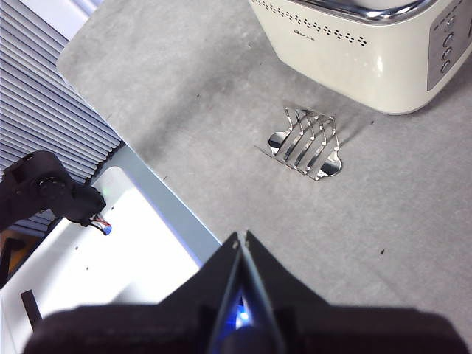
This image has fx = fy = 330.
The gap from the gripper tips to the toaster is around 10.6 inches.
